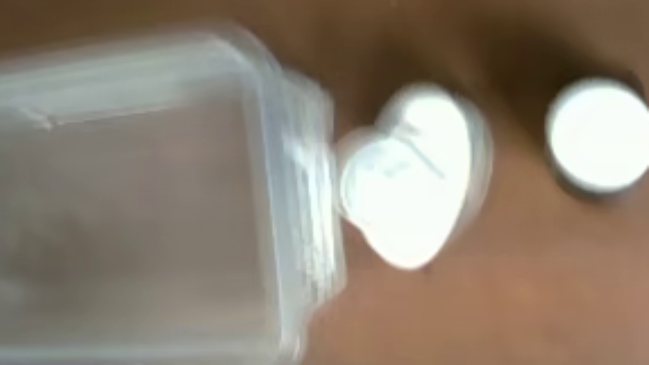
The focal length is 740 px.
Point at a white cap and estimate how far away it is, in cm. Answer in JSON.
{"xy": [602, 134], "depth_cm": 21.6}
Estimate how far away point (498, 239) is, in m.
0.33
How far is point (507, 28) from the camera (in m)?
0.33
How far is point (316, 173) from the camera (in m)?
0.35
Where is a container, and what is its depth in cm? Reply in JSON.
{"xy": [78, 191], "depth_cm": 40.8}
